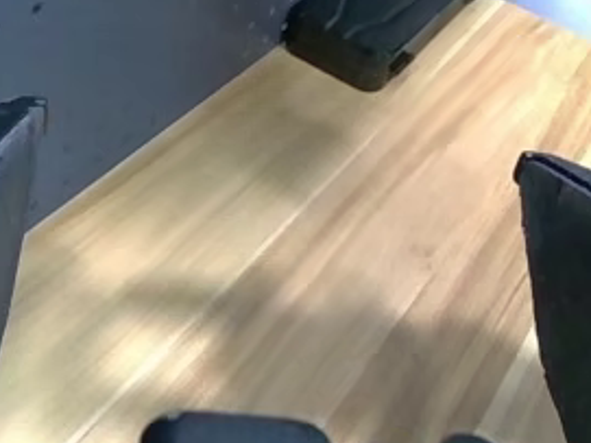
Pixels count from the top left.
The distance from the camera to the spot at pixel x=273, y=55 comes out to 59 cm.
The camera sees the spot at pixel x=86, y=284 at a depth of 43 cm.
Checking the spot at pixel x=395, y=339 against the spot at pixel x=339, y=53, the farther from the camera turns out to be the spot at pixel x=339, y=53.
